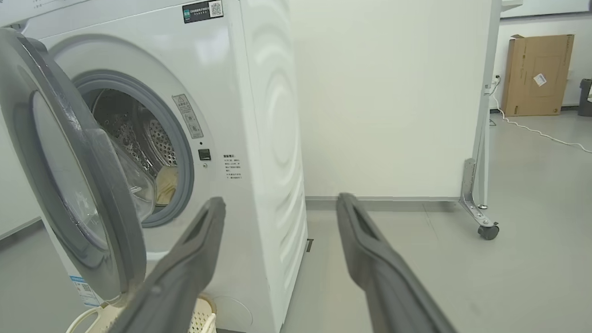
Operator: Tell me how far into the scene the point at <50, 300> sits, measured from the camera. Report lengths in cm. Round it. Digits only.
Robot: 80
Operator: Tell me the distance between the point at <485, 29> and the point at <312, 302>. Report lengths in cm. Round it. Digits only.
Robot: 99
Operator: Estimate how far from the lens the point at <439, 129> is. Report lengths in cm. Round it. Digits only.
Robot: 103
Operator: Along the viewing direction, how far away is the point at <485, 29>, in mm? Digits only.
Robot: 911
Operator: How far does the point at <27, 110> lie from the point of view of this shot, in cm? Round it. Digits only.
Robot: 49
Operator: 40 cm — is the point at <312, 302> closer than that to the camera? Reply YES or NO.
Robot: NO
